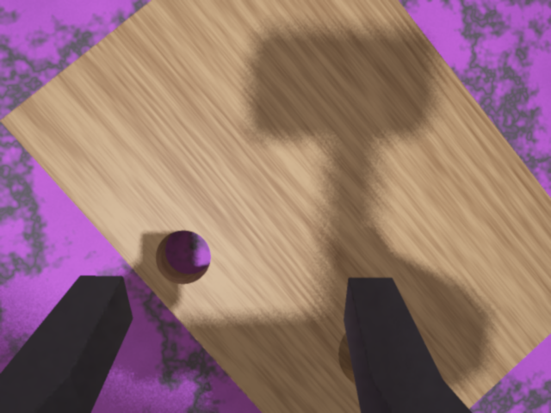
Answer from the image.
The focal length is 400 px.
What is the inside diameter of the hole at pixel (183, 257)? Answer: approximately 1.7 centimetres
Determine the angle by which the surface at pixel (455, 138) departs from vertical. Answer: approximately 90 deg
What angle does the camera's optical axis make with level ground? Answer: approximately 84 deg
